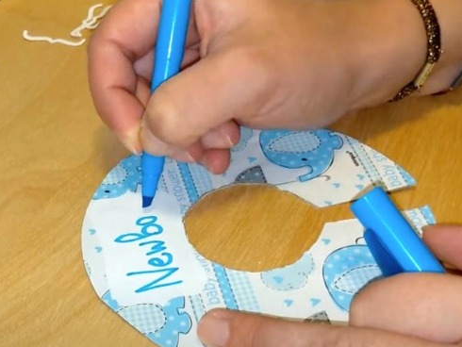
sensor-to-pixel (425, 159) distance - 41.5 centimeters
distance from camera to the punched paper cutout at pixel (201, 285) - 38.3 centimeters
pixel (427, 11) z distance from camera - 42.3 centimeters
pixel (402, 326) z distance from camera - 33.0 centimeters
camera range to pixel (5, 236) - 40.0 centimeters
line length pixel (402, 326) to the punched paper cutout at pixel (201, 285) - 7.8 centimeters
direct distance pixel (425, 159)–pixel (427, 11) - 5.8 centimeters
